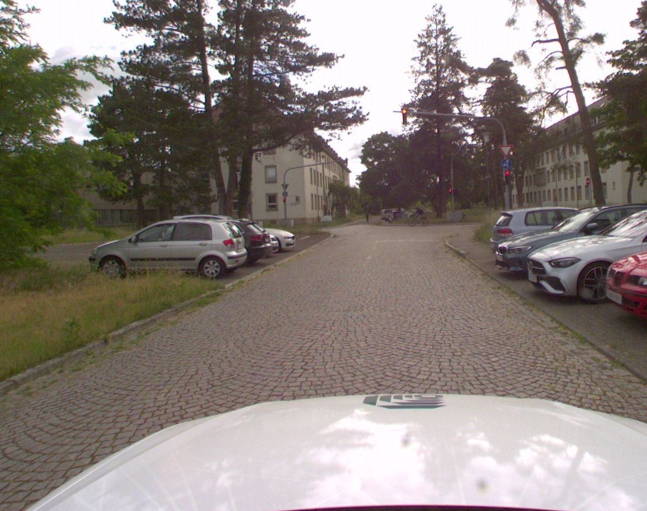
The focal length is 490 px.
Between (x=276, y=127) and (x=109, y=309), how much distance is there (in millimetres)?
25818

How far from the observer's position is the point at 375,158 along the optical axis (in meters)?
69.8

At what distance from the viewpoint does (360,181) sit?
71.2 meters

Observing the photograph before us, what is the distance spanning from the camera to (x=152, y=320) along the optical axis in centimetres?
822

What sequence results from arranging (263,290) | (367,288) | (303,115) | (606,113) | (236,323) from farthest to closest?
1. (606,113)
2. (303,115)
3. (263,290)
4. (367,288)
5. (236,323)

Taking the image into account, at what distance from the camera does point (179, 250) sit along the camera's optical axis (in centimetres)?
1284

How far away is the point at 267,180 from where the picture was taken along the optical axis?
205ft

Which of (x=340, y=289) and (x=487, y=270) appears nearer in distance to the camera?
(x=340, y=289)

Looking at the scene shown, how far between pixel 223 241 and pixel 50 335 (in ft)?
19.9

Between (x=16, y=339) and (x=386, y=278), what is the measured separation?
21.6 feet

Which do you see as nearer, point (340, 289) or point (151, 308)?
point (151, 308)

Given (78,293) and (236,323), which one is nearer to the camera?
(236,323)

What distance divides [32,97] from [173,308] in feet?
19.9

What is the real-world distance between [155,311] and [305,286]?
307 centimetres

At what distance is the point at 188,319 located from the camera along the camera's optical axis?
8.30 m

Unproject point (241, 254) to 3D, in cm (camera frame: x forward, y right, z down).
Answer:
(1323, -203, -5)

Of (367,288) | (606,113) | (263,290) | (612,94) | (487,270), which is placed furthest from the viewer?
(606,113)

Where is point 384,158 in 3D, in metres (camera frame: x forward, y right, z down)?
(68.26, 8.93, -13.63)

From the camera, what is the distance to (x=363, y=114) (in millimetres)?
30692

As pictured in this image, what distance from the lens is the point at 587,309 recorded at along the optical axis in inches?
270

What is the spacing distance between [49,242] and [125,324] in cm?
723

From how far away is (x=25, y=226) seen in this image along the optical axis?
11.2 meters

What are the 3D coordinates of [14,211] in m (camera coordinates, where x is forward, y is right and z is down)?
(11.89, -6.67, -1.02)
